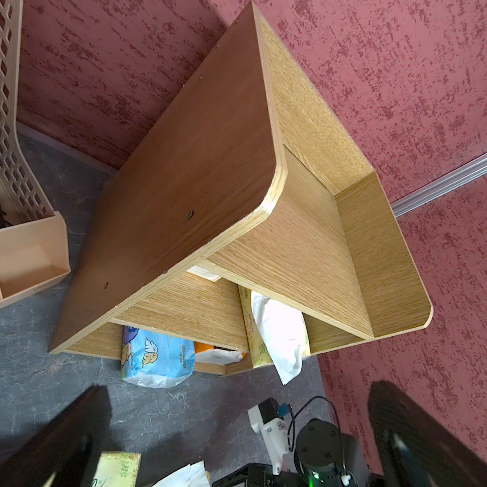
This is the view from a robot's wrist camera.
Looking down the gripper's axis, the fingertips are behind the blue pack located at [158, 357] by 23.5 centimetres.
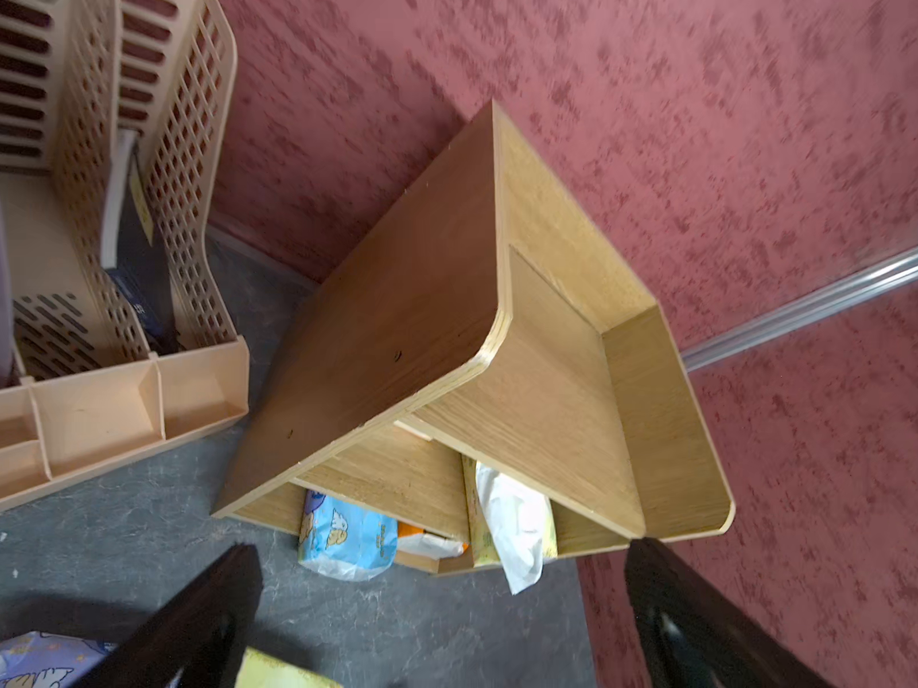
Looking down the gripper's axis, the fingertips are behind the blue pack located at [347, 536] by 23.6 centimetres.
